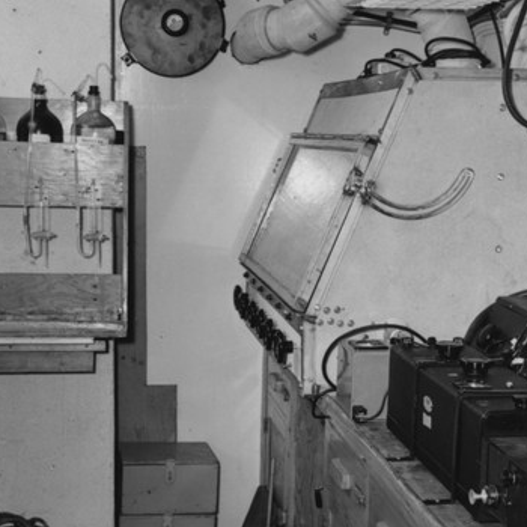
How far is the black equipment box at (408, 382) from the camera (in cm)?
242.8
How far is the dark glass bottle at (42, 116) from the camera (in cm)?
357.2
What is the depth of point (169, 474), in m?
3.955
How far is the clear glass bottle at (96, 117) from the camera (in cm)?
357.4
